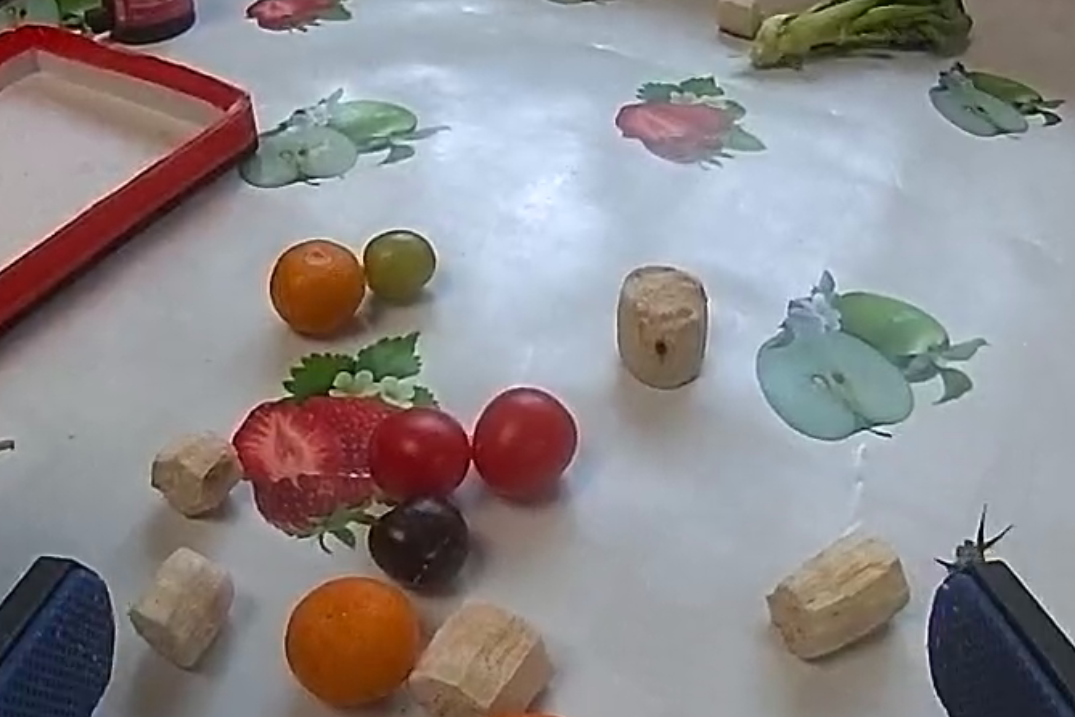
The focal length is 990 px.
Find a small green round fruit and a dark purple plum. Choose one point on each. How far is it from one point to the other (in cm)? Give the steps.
Small green round fruit: at (399, 266), depth ≈ 37.1 cm
Dark purple plum: at (420, 544), depth ≈ 27.1 cm
Offset in the image plane ≈ 8.1 cm
Depth offset = 37.1 − 27.1 = 10.0 cm
Distance = √(offset in the image plane² + depth offset²) = √(8.1² + 10.0²) = 12.9 cm
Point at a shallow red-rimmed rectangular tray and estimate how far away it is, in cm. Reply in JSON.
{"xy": [187, 102], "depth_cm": 47.8}
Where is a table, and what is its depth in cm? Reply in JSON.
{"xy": [813, 174], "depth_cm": 45.5}
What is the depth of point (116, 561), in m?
0.282
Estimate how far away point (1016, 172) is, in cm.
46.3
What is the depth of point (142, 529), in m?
0.294
